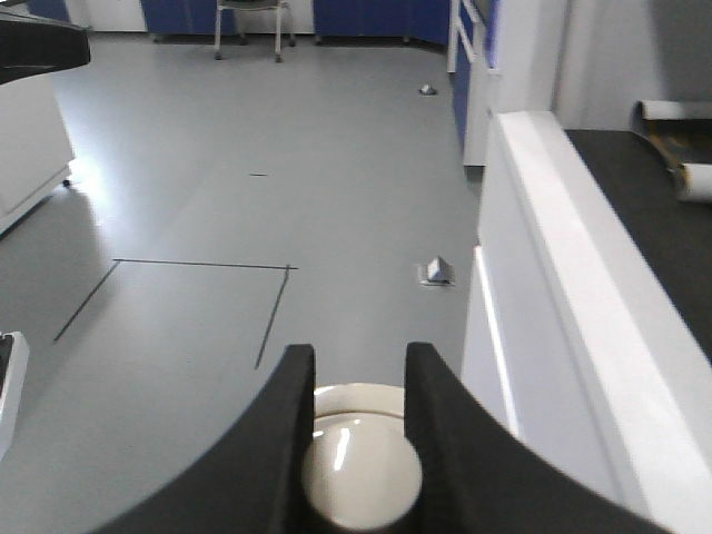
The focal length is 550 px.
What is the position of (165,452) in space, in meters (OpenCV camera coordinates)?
(-0.439, 0.461, 1.264)

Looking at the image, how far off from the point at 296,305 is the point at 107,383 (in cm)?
56.1

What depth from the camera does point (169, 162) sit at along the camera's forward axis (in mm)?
2618

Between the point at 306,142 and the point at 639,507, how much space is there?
2.692 metres

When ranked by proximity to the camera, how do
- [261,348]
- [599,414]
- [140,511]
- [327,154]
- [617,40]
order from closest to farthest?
[140,511] < [599,414] < [617,40] < [261,348] < [327,154]

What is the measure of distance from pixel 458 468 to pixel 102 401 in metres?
1.510

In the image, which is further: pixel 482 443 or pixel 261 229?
pixel 261 229

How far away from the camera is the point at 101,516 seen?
113.9 cm

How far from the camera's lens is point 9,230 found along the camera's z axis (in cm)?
208.8

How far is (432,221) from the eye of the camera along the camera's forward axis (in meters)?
2.150

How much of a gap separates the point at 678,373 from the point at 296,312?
1440 millimetres

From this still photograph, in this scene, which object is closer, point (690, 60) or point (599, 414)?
point (599, 414)

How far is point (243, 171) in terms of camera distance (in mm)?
2536

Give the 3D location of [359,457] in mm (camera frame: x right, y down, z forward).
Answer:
(0, 35, 93)

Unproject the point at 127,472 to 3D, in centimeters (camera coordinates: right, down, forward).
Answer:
(-50.7, 48.9, 122.2)

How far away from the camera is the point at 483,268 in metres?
0.818

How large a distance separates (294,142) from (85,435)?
184.0cm

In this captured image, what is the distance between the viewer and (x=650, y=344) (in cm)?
32.1

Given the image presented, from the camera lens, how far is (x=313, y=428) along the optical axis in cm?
10.2

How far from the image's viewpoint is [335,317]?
1666 mm

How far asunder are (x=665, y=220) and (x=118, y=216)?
2080mm

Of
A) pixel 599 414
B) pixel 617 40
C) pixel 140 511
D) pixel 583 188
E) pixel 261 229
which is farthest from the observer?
pixel 261 229
